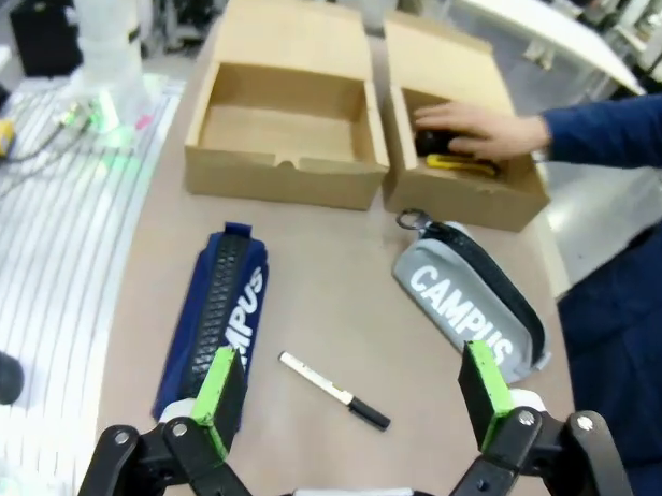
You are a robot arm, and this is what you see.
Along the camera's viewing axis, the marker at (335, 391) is 39.1 centimeters out.
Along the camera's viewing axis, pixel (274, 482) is 33.3 centimeters out.
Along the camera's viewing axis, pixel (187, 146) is 41.8 centimeters out.
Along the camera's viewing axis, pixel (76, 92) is 60.1 centimeters out.
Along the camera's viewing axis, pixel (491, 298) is 41.0 centimeters out.
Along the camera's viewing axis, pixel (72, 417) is 41.6 centimeters out.
